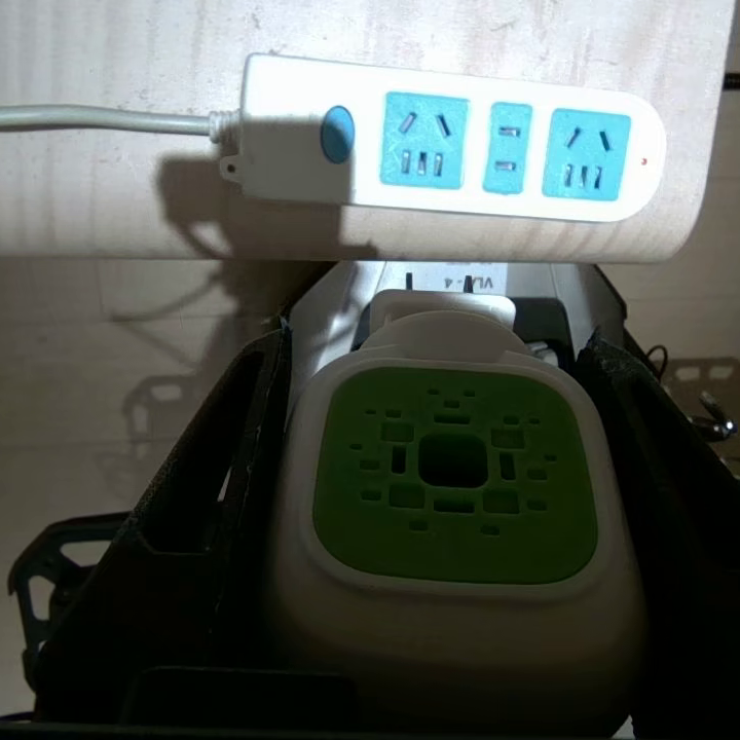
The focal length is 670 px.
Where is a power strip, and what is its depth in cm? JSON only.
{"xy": [387, 137], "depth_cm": 25.7}
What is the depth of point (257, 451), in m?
0.099
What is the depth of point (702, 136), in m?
0.301
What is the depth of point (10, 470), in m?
1.077
